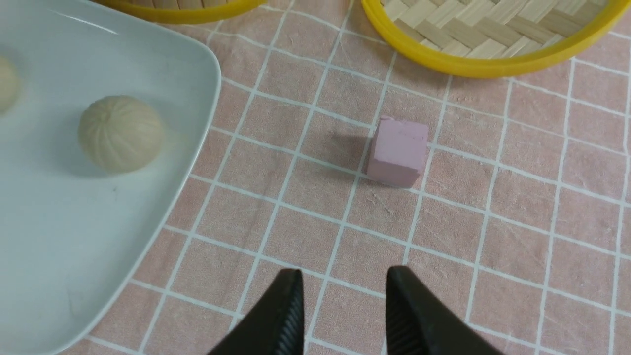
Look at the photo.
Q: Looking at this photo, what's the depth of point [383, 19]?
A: That's 36.2cm.
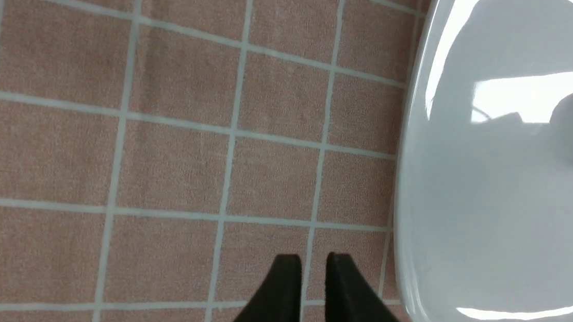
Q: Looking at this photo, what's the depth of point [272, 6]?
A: That's 21.9cm.
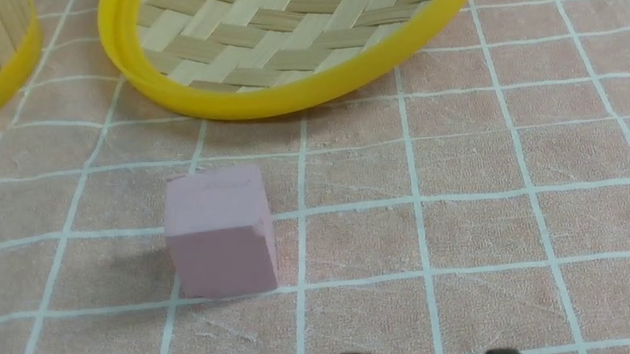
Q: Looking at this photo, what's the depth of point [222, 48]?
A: That's 40.9cm.
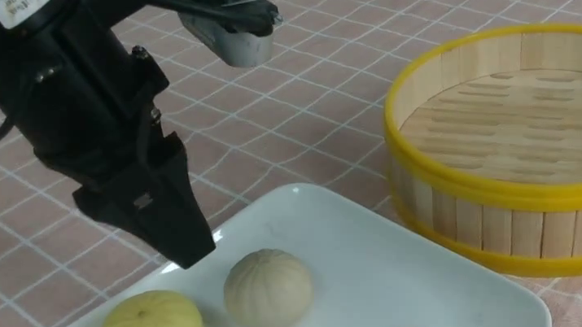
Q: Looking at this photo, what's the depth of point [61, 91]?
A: That's 33.0cm.
